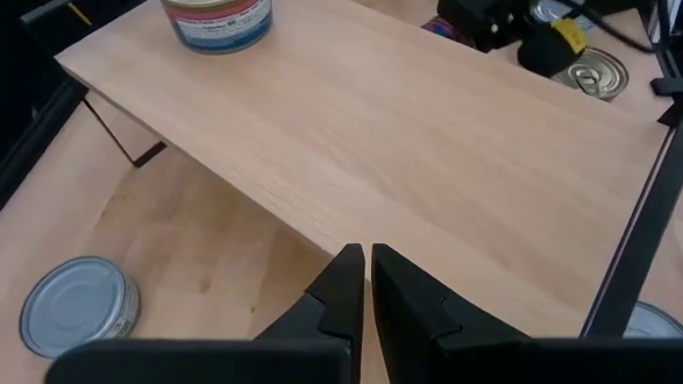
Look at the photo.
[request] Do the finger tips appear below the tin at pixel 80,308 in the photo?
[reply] No.
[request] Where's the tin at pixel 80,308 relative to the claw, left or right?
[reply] Left.
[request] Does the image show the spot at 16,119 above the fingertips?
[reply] Yes.
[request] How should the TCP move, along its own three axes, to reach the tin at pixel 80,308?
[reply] Left: 22.0 cm; down: 13.9 cm; forward: 16.8 cm.
